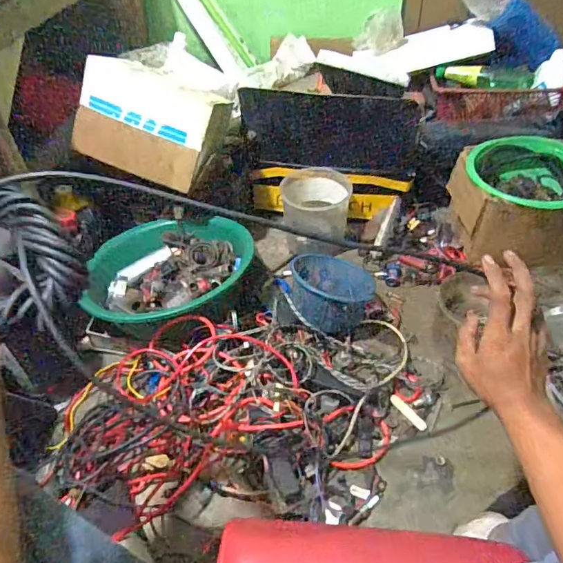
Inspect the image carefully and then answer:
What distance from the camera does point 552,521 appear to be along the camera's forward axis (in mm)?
388

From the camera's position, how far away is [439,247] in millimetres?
1089

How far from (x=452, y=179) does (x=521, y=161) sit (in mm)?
145

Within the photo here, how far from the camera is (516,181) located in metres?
1.036

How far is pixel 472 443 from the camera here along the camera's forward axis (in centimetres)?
80.0

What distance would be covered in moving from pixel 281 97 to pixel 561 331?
30.48 inches

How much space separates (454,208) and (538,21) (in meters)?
0.426

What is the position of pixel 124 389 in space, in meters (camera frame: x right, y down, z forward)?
(-0.288, 0.198, 0.878)

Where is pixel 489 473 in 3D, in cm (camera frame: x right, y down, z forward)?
(33.3, 30.8, 76.7)

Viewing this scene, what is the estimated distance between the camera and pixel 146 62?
1213 millimetres

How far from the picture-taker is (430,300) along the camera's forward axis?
1022 mm

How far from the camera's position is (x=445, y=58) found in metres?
1.075

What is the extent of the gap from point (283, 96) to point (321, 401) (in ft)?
2.233

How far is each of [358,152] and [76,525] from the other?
954mm

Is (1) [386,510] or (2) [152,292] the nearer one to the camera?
(1) [386,510]

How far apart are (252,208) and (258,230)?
0.063 metres

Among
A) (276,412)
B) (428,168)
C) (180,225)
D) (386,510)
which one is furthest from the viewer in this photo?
(428,168)

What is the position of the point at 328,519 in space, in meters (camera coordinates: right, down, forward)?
(0.073, 0.366, 0.736)

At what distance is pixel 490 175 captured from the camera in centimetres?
106.7

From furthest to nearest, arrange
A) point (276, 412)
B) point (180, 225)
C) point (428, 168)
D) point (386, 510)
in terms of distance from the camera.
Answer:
point (428, 168)
point (180, 225)
point (276, 412)
point (386, 510)

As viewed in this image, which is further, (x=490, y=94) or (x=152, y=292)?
(x=490, y=94)

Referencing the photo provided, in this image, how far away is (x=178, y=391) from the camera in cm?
85.1

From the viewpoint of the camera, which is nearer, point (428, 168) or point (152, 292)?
point (152, 292)
